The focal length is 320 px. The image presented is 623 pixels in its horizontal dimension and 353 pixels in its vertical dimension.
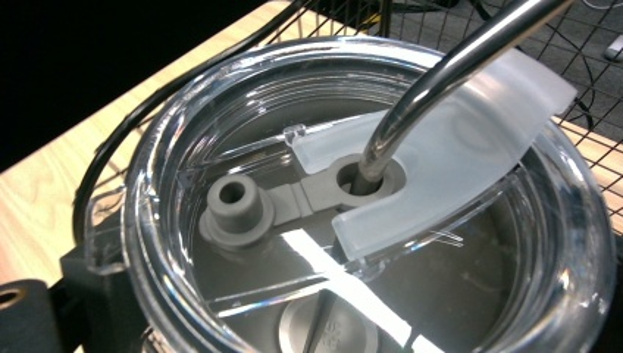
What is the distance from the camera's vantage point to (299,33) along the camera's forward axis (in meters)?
0.39

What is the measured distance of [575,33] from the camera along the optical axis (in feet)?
3.97

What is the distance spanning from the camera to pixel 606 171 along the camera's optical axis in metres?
0.25

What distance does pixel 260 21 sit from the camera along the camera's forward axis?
0.41 m

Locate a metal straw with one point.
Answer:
(441, 72)

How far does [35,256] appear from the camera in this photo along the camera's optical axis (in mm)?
261

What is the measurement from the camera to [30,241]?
269 millimetres

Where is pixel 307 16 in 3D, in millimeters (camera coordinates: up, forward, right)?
(208, 416, -4)

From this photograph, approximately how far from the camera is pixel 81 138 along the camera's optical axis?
0.33 meters

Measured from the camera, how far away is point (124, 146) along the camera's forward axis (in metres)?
0.32
